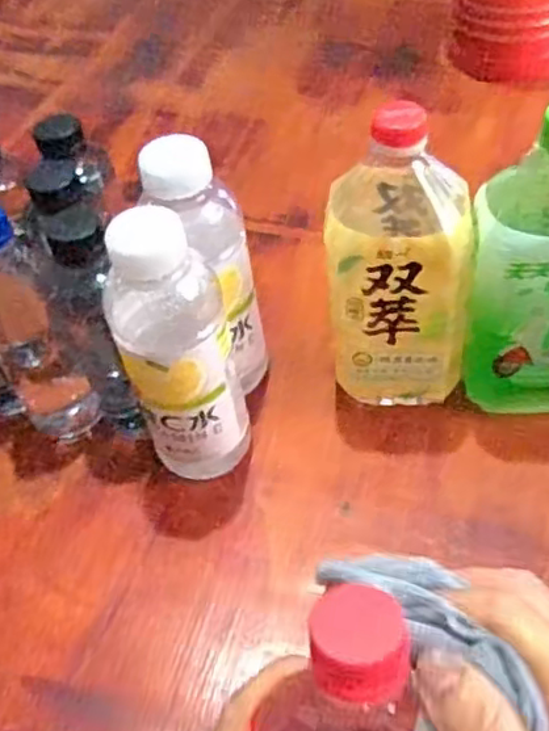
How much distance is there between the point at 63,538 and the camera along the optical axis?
1.692ft

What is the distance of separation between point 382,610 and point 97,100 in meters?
0.78

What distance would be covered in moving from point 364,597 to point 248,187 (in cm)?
53.8

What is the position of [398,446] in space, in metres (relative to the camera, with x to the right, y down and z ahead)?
(0.086, 0.056, 0.541)

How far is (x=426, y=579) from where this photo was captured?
0.918ft

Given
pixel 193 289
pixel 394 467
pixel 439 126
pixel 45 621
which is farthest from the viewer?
pixel 439 126

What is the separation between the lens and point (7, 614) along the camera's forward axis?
1.600ft

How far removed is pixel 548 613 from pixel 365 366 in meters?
0.27

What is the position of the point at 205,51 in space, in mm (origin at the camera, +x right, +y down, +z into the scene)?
(-83, -378, 931)

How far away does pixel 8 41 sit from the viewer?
3.380 feet

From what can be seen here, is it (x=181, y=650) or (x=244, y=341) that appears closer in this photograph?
(x=181, y=650)

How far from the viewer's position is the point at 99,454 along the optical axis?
560mm

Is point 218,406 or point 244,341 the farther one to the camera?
point 244,341

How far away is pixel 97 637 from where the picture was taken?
46.9cm

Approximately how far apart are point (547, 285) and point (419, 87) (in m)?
0.46

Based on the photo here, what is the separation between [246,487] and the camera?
0.53 meters

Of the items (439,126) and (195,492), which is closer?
(195,492)

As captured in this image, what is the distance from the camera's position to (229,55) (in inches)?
35.76

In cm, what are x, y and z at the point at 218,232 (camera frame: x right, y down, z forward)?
(-3.4, -8.1, 47.4)

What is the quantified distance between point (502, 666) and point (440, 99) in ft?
2.25

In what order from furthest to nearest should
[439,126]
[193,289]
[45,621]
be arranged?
[439,126]
[45,621]
[193,289]

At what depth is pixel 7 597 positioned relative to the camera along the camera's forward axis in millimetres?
495

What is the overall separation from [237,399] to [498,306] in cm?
17.4
